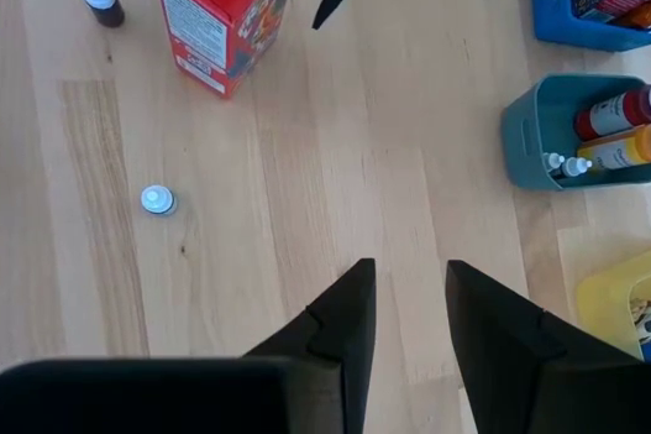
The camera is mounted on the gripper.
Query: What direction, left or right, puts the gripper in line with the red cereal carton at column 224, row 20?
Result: The answer is left.
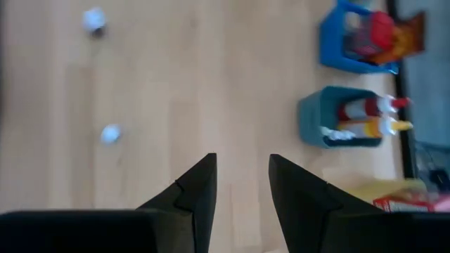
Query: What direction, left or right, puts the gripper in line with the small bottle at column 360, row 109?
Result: The answer is right.
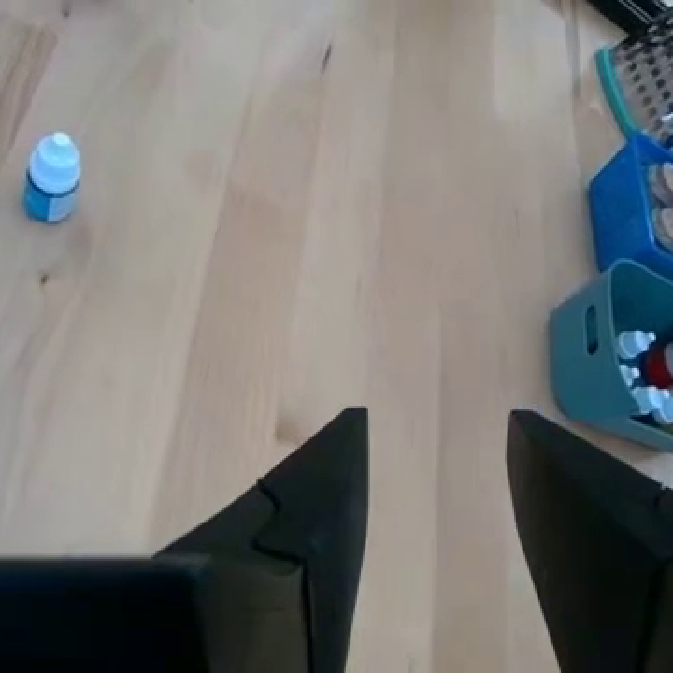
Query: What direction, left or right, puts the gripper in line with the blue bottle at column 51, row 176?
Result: The answer is left.
